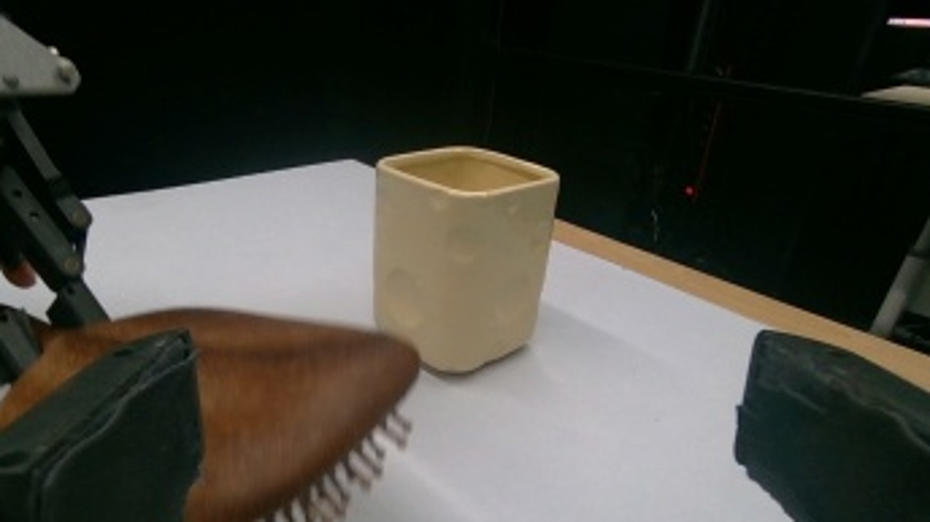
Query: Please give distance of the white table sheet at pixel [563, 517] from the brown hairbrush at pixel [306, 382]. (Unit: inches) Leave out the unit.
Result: 5.6
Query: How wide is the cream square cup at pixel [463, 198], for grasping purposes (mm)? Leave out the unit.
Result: 96
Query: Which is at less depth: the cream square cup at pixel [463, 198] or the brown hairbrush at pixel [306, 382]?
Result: brown hairbrush
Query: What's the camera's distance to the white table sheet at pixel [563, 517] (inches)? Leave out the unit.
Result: 9.9
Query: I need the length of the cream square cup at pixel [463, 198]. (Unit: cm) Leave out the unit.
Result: 13.7
